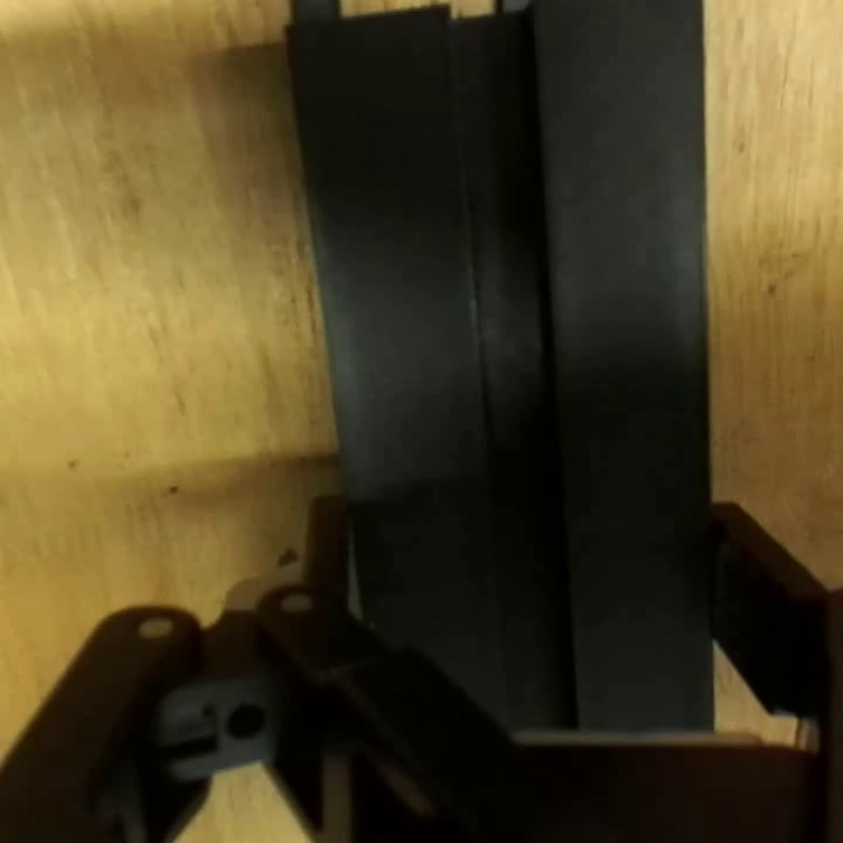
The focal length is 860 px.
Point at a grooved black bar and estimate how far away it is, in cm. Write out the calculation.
Pixel: (617, 48)
Edge pixels: (554, 365), (706, 362)
Span in the image = sqrt((706 - 554)^2 + (365 - 362)^2) = 152 px
Physical span: about 2.5 cm
Depth = focal length * physical span / span in the image = 860 * 2.5 / 152 = 14.1 cm
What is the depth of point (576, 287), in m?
0.140
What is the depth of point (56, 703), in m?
0.097
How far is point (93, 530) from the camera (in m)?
0.177
